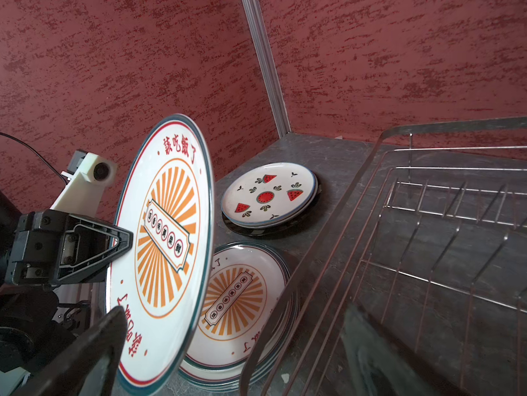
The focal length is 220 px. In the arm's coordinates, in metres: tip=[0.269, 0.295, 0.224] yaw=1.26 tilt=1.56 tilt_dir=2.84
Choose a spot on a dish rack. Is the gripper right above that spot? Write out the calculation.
Dish rack: pixel (432, 245)
Where the gripper would land: below the picture
Gap right in the picture ≈ 0.213 m
Gap up in the picture ≈ 0.171 m
Picture right, in the arm's axes = (cos(yaw), sin(yaw)) = (cos(1.26), sin(1.26)) = (0.306, 0.952)
Picture up, in the arm's axes = (-sin(yaw), cos(yaw)) = (-0.952, 0.306)
Move = gap right × picture right + gap up × picture up = 0.213 × (0.306, 0.952) + 0.171 × (-0.952, 0.306) = (-0.098, 0.255) m
New position = tip + move = (0.269, 0.295) + (-0.098, 0.255) = (0.171, 0.550) m
Distance to move = √((-0.098)² + 0.255²) = 0.273 m
Lined up (within 0.02 m)? 0.273 ≥ 0.02, so no
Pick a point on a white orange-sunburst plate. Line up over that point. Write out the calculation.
White orange-sunburst plate: pixel (157, 278)
Where the gripper would land: below the picture
Gap right in the picture ≈ -0.067 m
Gap up in the picture ≈ 0.061 m
Picture right, in the arm's axes = (cos(yaw), sin(yaw)) = (cos(1.26), sin(1.26)) = (0.306, 0.952)
Picture up, in the arm's axes = (-sin(yaw), cos(yaw)) = (-0.952, 0.306)
Move = gap right × picture right + gap up × picture up = -0.067 × (0.306, 0.952) + 0.061 × (-0.952, 0.306) = (-0.079, -0.045) m
New position = tip + move = (0.269, 0.295) + (-0.079, -0.045) = (0.190, 0.250) m
Distance to move = √((-0.079)² + (-0.045)²) = 0.091 m
Lined up before the move (within 0.02 m)? 0.091 ≥ 0.02, so no
